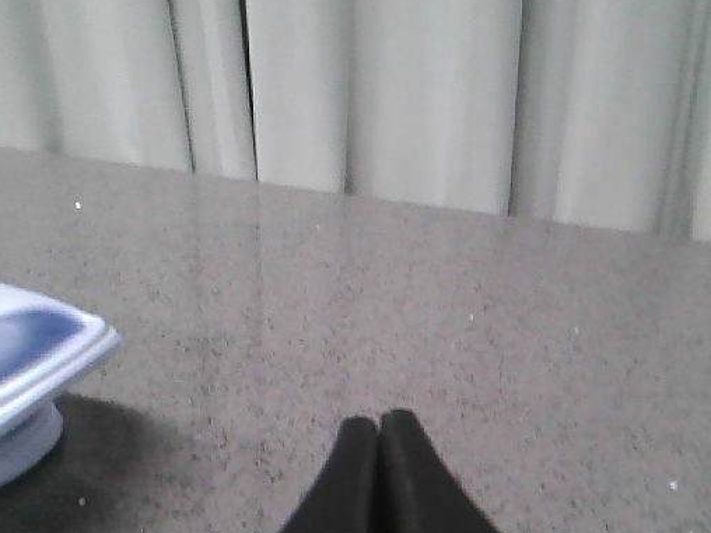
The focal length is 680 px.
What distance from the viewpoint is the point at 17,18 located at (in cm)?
73.8

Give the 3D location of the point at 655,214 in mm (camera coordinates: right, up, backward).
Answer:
(282, 49, -638)

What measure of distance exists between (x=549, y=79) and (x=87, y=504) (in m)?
0.502

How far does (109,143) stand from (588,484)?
626mm

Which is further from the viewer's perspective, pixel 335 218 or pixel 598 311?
pixel 335 218

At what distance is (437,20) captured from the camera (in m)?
0.617

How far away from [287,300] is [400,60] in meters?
0.276

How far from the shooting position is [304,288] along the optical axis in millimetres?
524

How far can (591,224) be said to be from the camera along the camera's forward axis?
0.649 meters

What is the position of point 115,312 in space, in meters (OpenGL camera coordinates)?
(-0.167, -0.032, -0.485)

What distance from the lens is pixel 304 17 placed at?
25.27 inches

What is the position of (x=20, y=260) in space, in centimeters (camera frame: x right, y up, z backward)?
(-26.3, 0.4, -55.2)

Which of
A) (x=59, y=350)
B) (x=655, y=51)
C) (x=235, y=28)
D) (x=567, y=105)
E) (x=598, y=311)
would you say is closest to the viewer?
(x=59, y=350)

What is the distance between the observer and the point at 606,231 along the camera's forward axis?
639 mm

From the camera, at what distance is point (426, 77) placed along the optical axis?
0.642 m

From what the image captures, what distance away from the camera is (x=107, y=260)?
21.91 inches

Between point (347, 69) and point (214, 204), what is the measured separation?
0.601ft

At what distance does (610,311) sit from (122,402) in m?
0.343

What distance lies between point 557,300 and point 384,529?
454 millimetres

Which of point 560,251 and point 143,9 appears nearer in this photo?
point 560,251

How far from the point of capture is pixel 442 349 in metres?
0.453

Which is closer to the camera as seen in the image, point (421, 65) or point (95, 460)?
point (95, 460)

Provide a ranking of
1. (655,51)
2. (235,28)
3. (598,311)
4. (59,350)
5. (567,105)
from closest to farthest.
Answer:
(59,350)
(598,311)
(655,51)
(567,105)
(235,28)
